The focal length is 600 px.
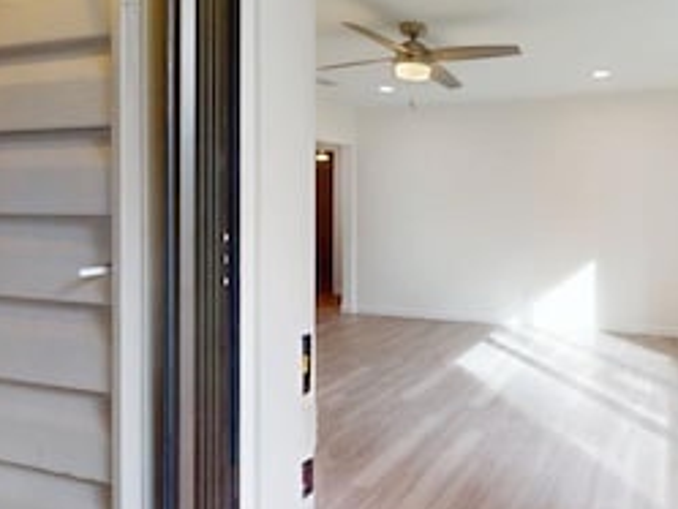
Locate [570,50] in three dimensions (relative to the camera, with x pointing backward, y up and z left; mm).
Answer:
(-4125, 1545, -1766)

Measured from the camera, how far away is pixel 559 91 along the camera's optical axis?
563 cm

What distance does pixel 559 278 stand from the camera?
612cm

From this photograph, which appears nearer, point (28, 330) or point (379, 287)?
point (28, 330)

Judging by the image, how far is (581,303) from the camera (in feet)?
19.7

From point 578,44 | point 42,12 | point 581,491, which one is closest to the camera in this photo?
point 42,12

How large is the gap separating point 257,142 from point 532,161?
18.5 ft

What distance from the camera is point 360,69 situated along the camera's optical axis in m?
5.16

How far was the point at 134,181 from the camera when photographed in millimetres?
1084

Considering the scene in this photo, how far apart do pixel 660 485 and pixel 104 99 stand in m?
2.90

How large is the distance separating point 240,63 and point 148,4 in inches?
6.9

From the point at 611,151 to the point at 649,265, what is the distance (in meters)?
1.25

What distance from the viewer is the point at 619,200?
569 cm

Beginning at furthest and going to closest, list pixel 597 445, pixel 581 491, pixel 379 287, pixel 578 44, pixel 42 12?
pixel 379 287 → pixel 578 44 → pixel 597 445 → pixel 581 491 → pixel 42 12

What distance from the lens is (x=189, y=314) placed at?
3.47 ft

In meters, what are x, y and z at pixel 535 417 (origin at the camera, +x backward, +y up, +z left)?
(-3.76, -1.05, -1.30)

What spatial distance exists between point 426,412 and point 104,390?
3.11 meters

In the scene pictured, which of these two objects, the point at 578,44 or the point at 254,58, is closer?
the point at 254,58

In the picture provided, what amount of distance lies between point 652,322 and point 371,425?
3452 millimetres

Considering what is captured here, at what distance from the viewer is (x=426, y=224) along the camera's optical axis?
6954 mm

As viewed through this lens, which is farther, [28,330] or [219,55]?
[28,330]

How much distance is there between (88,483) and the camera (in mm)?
1223

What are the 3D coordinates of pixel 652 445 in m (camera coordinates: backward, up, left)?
(-3.18, -1.10, -1.81)
